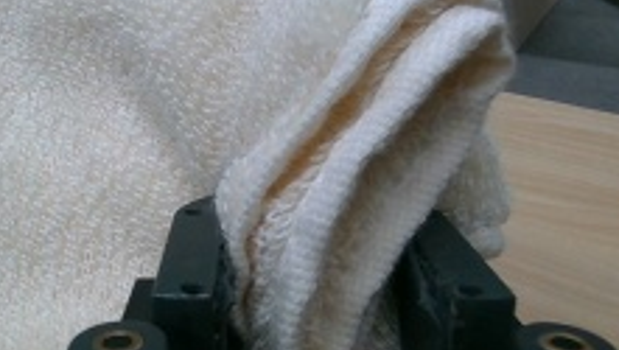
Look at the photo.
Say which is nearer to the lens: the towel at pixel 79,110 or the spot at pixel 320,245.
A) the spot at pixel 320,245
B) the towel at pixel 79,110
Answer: A)
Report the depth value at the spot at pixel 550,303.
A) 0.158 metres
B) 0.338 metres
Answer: B)
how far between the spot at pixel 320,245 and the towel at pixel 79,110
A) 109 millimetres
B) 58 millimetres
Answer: B)
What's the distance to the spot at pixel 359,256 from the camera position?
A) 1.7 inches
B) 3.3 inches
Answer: B)
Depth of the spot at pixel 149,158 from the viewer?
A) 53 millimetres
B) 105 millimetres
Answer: B)
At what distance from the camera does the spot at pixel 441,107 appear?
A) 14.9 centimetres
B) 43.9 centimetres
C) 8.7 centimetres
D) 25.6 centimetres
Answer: C)
